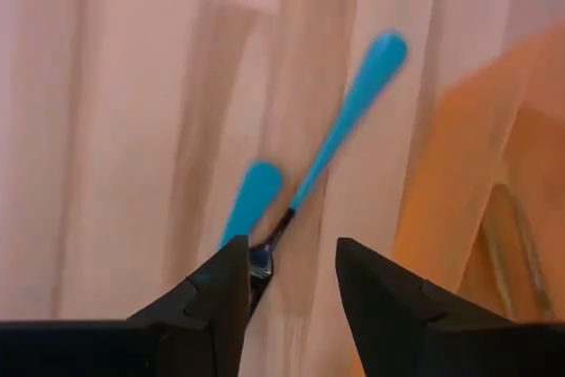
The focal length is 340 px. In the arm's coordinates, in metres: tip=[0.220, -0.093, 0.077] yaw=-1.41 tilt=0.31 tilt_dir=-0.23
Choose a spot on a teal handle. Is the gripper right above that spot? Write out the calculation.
Teal handle: pixel (387, 51)
Going straight down, the gripper lands at: (263, 216)
Offset right in the picture ≈ 0.072 m
Offset up in the picture ≈ 0.094 m
Picture right, in the arm's axes = (cos(yaw), sin(yaw)) = (cos(-1.41), sin(-1.41)) = (0.160, -0.987)
Picture up, in the arm's axes = (-sin(yaw), cos(yaw)) = (0.987, 0.160)
Move = offset right × picture right + offset up × picture up = 0.072 × (0.160, -0.987) + 0.094 × (0.987, 0.160) = (0.104, -0.056) m
Goal = tip + move = (0.220, -0.093) + (0.104, -0.056) = (0.324, -0.149) m
Length of the move = √(0.104² + (-0.056)²) = 0.118 m
Lined up (within 0.02 m)? 0.118 ≥ 0.02, so no
